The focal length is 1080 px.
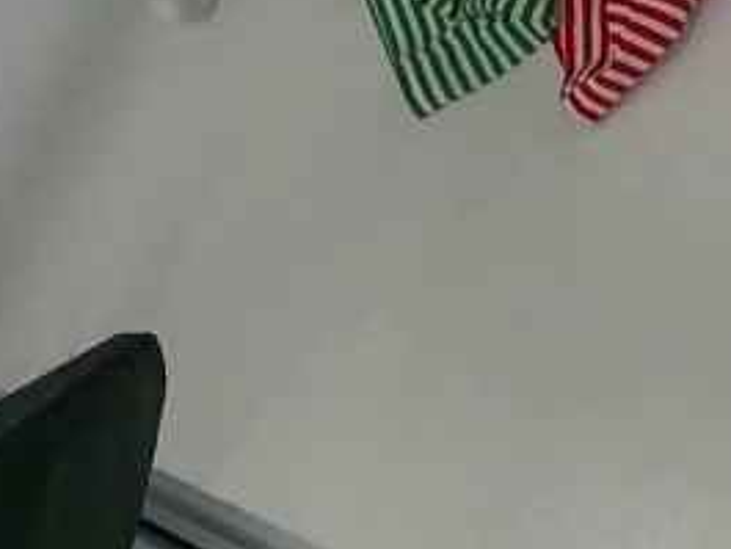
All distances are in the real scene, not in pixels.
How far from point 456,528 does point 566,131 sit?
0.639 feet

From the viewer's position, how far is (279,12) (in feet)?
2.171

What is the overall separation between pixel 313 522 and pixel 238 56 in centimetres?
29.0

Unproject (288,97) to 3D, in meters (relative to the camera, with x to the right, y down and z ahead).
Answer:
(-0.044, -0.104, 0.636)

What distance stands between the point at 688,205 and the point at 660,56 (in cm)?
7.6

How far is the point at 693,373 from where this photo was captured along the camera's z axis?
45.0 centimetres

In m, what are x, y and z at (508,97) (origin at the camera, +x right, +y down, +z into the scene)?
(0.074, -0.090, 0.545)

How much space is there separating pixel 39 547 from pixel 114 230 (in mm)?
594

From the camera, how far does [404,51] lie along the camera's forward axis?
1.934 feet

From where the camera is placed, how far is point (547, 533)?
18.55 inches

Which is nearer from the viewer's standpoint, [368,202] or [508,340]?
[508,340]

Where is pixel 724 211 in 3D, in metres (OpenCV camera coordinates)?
(0.157, -0.028, 0.461)

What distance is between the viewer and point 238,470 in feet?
1.910

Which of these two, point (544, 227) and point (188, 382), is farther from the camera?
point (188, 382)

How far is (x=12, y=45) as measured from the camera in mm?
818

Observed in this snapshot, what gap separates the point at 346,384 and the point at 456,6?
20.7 cm

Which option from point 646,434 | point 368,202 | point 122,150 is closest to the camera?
point 646,434

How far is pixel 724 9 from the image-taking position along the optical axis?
48.6 cm

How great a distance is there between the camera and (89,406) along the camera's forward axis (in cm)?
12.6

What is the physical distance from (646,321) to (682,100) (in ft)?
0.346

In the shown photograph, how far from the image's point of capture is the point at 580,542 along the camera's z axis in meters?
0.461

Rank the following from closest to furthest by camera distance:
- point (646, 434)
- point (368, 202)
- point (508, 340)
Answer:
point (646, 434) → point (508, 340) → point (368, 202)

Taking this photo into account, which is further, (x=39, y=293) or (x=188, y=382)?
(x=39, y=293)
